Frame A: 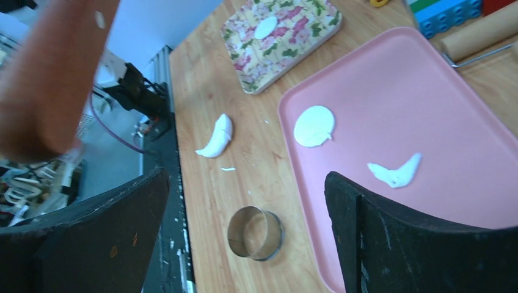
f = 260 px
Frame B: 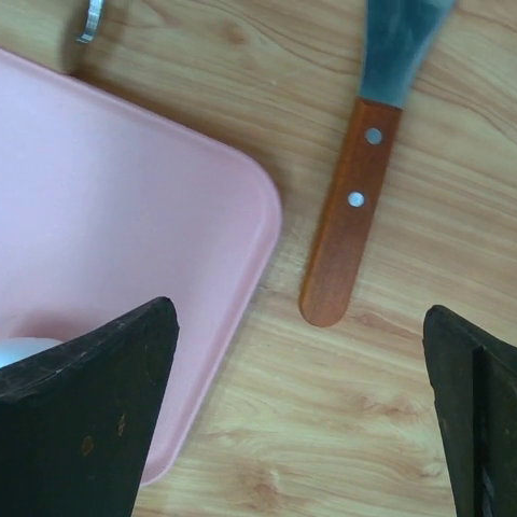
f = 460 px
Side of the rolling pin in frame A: right.
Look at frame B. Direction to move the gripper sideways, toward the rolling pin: left.
